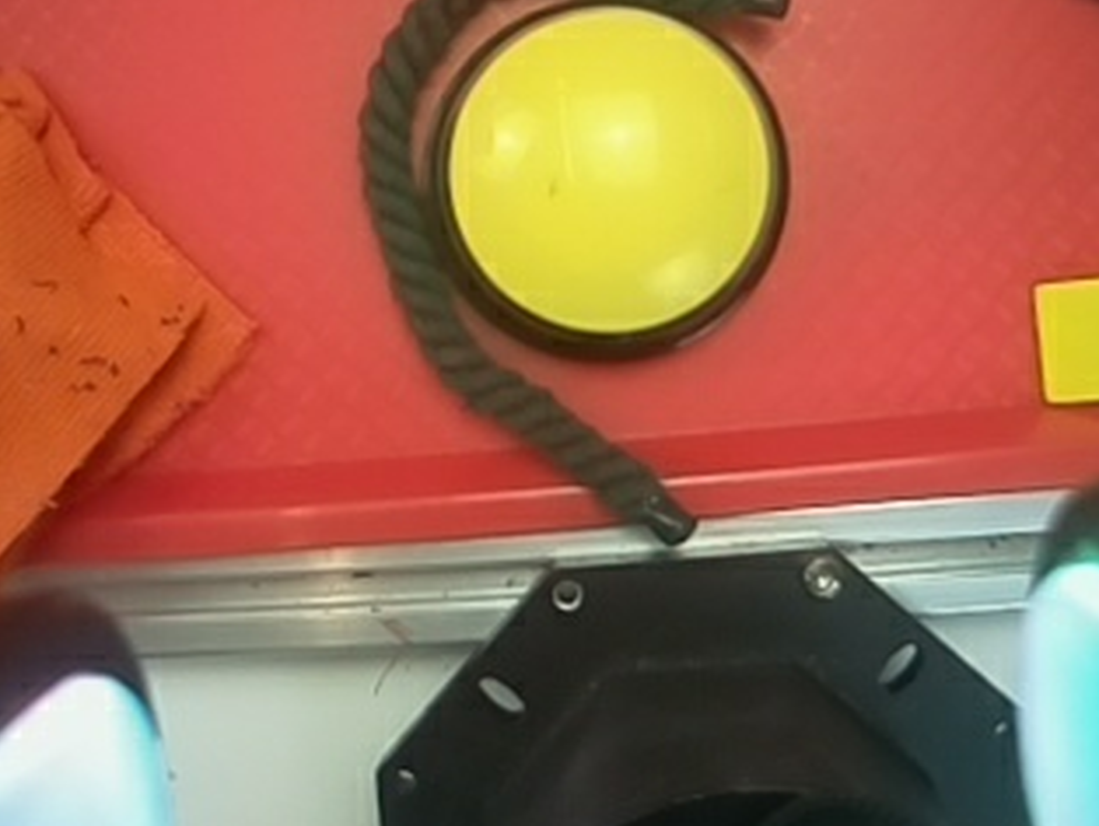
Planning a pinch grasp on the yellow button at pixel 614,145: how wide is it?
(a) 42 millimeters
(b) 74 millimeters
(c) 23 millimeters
b
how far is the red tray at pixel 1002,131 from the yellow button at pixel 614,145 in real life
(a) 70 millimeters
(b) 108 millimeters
b
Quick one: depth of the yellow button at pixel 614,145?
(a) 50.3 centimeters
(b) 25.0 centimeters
b
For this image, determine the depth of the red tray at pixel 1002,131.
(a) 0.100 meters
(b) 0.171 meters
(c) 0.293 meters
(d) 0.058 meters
c
